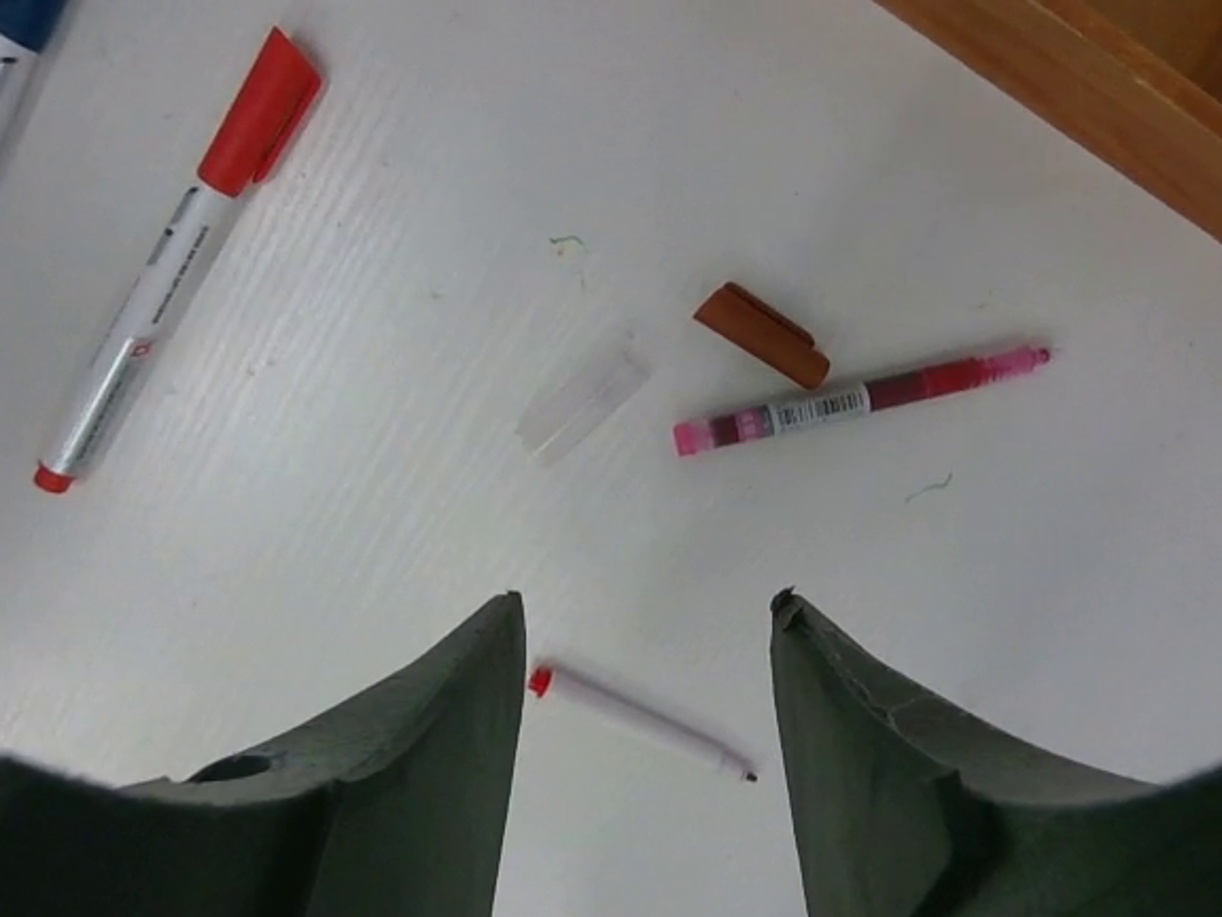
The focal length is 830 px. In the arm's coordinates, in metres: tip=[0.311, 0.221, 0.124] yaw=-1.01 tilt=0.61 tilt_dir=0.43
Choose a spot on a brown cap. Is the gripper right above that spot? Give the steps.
Brown cap: pixel (745, 319)
Where the gripper would land: (616, 467)
Gap right in the image ≈ 0.037 m
Gap up in the image ≈ 0.044 m
Image right, in the arm's axes = (cos(yaw), sin(yaw)) = (cos(-1.01), sin(-1.01)) = (0.532, -0.847)
Image up, in the arm's axes = (-sin(yaw), cos(yaw)) = (0.847, 0.532)
Move = gap right * image right + gap up * image up = 0.037 * (0.532, -0.847) + 0.044 * (0.847, 0.532) = (0.057, -0.008) m
New position = tip + move = (0.311, 0.221) + (0.057, -0.008) = (0.368, 0.213) m
Distance to move = sqrt(0.057^2 + (-0.008)^2) = 0.058 m
Lined up (within 0.02 m)? 0.058 >= 0.02, so no
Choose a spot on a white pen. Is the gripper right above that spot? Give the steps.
White pen: pixel (283, 83)
Where the gripper would land: (616, 467)
Gap right in the image ≈ -0.082 m
Gap up in the image ≈ 0.102 m
Image right, in the arm's axes = (cos(yaw), sin(yaw)) = (cos(-1.01), sin(-1.01)) = (0.532, -0.847)
Image up, in the arm's axes = (-sin(yaw), cos(yaw)) = (0.847, 0.532)
Move = gap right * image right + gap up * image up = -0.082 * (0.532, -0.847) + 0.102 * (0.847, 0.532) = (0.043, 0.124) m
New position = tip + move = (0.311, 0.221) + (0.043, 0.124) = (0.354, 0.345) m
Distance to move = sqrt(0.043^2 + 0.124^2) = 0.131 m
Lined up (within 0.02 m)? 0.131 >= 0.02, so no
